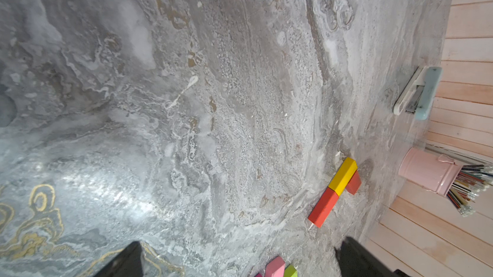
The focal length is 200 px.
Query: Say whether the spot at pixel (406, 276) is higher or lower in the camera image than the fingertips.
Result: lower
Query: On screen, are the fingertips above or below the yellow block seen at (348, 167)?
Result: below
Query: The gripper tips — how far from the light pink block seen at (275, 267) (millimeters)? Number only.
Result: 248
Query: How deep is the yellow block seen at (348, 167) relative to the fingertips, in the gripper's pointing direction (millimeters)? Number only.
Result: 208
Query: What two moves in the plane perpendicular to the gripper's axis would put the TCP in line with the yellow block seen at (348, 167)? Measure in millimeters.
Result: 177 right, 107 down
